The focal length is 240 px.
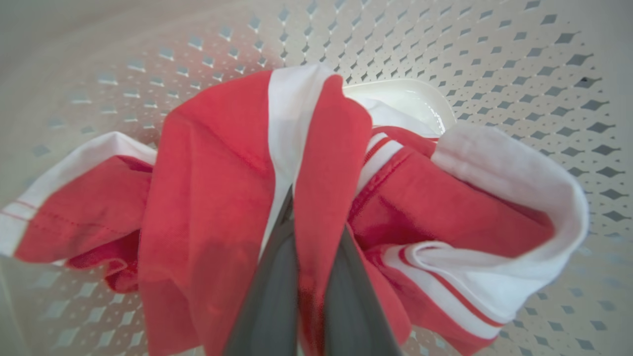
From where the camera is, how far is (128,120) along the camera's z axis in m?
0.115

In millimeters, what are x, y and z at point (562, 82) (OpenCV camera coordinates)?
(135, -49, 126)

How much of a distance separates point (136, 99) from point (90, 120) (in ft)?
0.066

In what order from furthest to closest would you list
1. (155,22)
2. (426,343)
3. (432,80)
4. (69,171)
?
1. (432,80)
2. (426,343)
3. (69,171)
4. (155,22)

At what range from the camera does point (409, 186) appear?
0.115 metres

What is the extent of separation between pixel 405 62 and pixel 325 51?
6.7 centimetres

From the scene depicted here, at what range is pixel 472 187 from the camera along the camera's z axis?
112 millimetres

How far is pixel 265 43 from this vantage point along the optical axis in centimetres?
11.3

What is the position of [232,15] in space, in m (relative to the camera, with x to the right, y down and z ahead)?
(-0.032, -0.059, 0.090)

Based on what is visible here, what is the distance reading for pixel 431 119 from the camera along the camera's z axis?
20.6 centimetres

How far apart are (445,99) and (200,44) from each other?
180 millimetres

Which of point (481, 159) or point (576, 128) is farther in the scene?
point (576, 128)

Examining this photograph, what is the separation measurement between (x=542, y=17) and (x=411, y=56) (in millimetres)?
70

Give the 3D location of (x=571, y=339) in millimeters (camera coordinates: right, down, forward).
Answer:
(145, 96, 126)

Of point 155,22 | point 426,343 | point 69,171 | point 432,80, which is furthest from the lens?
point 432,80

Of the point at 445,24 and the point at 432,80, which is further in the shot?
the point at 432,80

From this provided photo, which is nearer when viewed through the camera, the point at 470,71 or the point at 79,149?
the point at 79,149

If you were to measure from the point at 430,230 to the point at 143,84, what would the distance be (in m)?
0.142

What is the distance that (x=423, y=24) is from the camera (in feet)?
0.430

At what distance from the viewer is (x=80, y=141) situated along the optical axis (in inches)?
4.00

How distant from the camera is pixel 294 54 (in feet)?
0.427

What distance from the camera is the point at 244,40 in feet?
0.347
